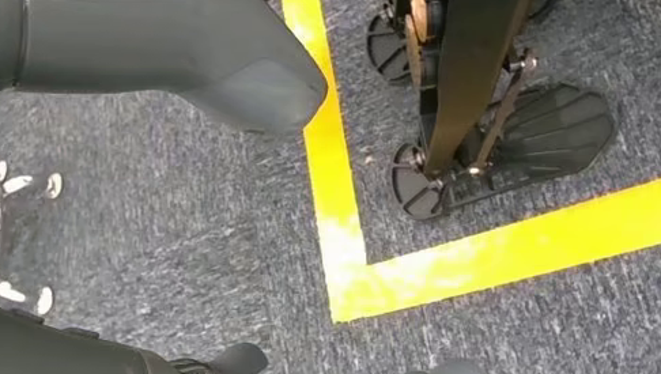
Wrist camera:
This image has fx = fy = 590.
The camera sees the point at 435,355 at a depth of 72.9 cm.
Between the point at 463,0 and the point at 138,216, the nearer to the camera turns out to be the point at 463,0.
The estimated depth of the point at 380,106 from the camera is 86.4 cm.
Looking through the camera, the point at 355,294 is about 81.5 cm away.
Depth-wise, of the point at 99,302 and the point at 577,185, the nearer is the point at 577,185.
